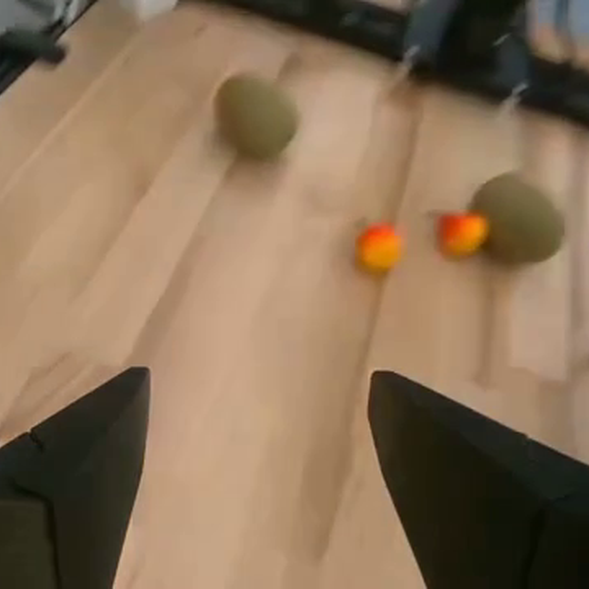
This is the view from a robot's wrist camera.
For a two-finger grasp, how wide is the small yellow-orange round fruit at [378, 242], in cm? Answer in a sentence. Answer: The width across the small yellow-orange round fruit at [378, 242] works out to 3.0 cm.
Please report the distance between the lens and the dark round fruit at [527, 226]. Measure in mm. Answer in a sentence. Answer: The estimated depth of the dark round fruit at [527, 226] from the camera is 381 mm.
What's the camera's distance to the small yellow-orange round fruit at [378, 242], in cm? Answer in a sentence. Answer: Along the camera's viewing axis, the small yellow-orange round fruit at [378, 242] is 36.9 cm out.
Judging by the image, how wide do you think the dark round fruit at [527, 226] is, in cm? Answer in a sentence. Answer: The dark round fruit at [527, 226] measures 4.7 cm across.
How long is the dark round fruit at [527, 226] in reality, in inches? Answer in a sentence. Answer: Along its longest axis, the dark round fruit at [527, 226] measures 2.6 in.
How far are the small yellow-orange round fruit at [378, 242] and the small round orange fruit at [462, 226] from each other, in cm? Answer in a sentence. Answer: Taking depth into account, the small yellow-orange round fruit at [378, 242] and the small round orange fruit at [462, 226] are 7.0 cm apart.
